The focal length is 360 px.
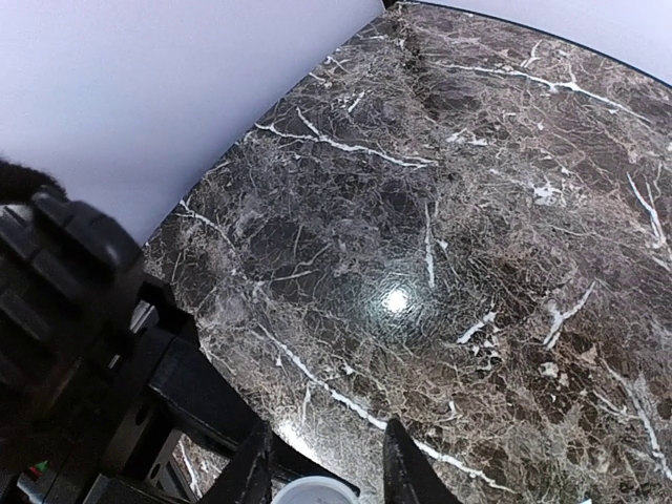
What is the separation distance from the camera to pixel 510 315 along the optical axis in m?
0.26

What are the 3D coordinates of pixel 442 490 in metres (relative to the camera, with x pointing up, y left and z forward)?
(-0.047, -0.023, 0.059)

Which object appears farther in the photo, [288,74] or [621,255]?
[288,74]

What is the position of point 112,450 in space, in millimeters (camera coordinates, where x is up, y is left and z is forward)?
(-56, 61, 79)

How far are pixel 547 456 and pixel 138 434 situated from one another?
0.27m

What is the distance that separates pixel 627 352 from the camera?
0.677ft

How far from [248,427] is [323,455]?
0.21 m

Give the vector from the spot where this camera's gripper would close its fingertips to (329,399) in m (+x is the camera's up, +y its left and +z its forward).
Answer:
(-0.075, -0.002, 0.202)

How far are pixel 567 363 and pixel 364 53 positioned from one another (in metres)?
0.48

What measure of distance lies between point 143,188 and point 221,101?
0.17 m

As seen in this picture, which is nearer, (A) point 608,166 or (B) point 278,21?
(A) point 608,166

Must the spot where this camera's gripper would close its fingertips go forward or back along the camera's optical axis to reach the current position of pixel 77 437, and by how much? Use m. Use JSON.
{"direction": "back", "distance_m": 0.019}

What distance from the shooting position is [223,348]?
36.4 centimetres

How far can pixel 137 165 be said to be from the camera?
18.10 inches

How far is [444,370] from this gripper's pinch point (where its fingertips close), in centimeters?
20.2

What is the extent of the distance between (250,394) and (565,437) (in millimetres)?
282

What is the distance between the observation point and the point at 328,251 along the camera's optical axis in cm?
36.1

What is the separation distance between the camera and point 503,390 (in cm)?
24.1

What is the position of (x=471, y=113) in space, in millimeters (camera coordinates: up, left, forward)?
(155, -163, 360)

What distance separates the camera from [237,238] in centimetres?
42.2

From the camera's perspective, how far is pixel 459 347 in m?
0.27

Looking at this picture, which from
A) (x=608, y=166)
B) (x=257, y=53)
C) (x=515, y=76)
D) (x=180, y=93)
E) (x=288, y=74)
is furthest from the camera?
(x=288, y=74)

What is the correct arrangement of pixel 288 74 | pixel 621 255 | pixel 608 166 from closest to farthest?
pixel 621 255
pixel 608 166
pixel 288 74

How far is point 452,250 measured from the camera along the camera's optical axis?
0.31 m

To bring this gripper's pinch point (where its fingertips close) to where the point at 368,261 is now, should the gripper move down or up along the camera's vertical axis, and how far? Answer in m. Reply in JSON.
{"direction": "up", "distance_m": 0.043}

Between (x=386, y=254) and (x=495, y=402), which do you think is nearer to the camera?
(x=495, y=402)

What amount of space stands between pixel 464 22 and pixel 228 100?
376 mm
